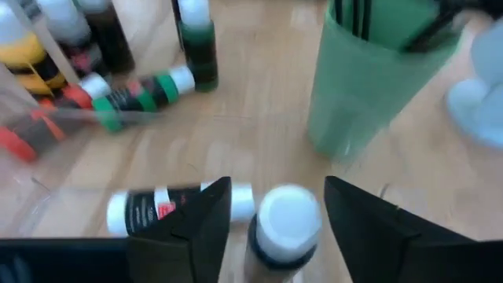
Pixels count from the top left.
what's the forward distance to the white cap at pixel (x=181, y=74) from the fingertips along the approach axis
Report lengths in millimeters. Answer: The white cap at pixel (x=181, y=74): 182 millimeters.
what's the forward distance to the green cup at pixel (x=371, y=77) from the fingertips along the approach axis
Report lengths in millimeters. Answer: The green cup at pixel (x=371, y=77): 67 millimeters.
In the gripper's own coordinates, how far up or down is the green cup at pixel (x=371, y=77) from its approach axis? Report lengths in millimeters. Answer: For the arm to point straight at the green cup at pixel (x=371, y=77), its up/down shift in the gripper frame is 38 millimeters up.
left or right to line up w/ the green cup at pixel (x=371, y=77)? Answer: Right.
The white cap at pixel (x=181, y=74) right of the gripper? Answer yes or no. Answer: No
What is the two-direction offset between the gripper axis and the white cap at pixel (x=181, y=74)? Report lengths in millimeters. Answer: It's 87 millimeters to the left and 28 millimeters up.
